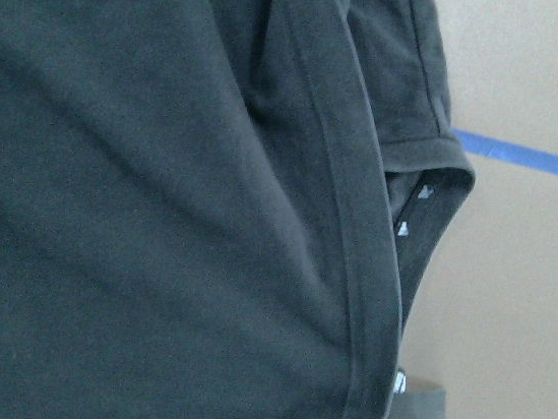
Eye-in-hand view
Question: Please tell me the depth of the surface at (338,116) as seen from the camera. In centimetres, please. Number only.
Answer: 20.3

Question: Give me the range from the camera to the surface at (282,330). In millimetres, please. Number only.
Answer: 202

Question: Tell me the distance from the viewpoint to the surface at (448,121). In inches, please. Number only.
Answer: 8.7

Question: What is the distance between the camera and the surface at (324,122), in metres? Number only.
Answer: 0.204

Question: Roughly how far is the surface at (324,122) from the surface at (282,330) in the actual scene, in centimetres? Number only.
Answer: 9.2

